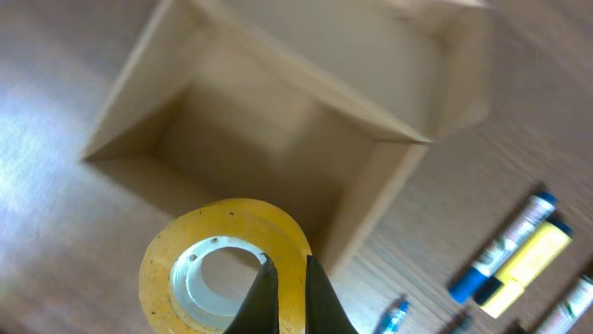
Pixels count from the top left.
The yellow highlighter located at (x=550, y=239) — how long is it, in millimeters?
116 mm or so.
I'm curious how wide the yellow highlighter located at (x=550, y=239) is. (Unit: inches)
That'd be about 1.1 in.
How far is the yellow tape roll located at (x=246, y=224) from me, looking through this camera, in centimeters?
The depth is 9.1 cm.
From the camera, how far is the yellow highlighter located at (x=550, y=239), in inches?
11.6 in from the camera.
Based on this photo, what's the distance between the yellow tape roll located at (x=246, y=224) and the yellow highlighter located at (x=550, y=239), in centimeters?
They're about 34.2 cm apart.
